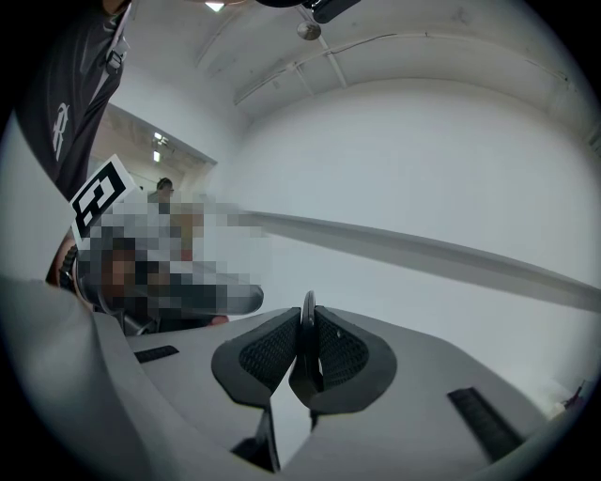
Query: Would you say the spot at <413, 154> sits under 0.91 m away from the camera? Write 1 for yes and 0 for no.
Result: 1
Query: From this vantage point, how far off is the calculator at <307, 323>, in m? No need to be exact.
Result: 0.09 m
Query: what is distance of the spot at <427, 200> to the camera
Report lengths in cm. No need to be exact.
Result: 49 cm
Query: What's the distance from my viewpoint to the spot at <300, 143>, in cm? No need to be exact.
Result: 95 cm
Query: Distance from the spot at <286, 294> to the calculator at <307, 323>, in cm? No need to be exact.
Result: 86 cm
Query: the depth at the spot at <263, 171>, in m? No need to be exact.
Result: 1.09 m
